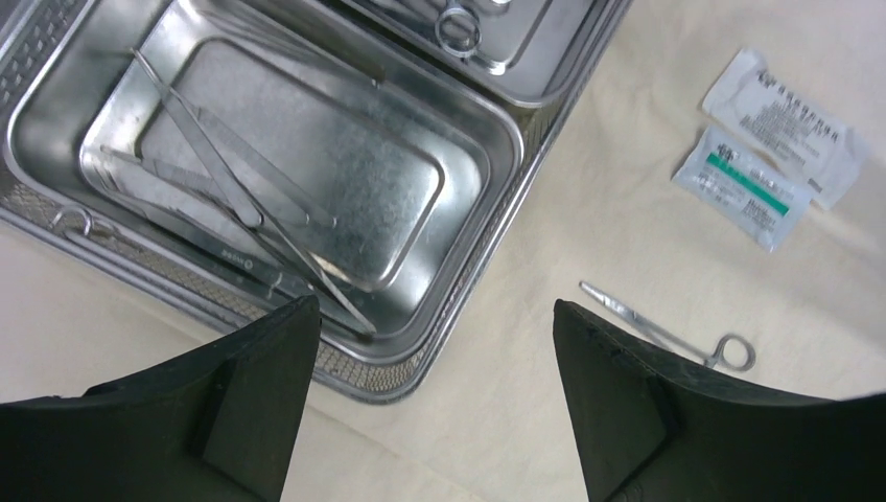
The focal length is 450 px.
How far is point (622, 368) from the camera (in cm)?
9.2
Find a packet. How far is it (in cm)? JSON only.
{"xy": [730, 178], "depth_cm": 31.8}
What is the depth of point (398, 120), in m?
0.291
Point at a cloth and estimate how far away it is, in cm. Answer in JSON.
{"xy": [471, 443], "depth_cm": 29.5}
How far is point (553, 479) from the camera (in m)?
0.301
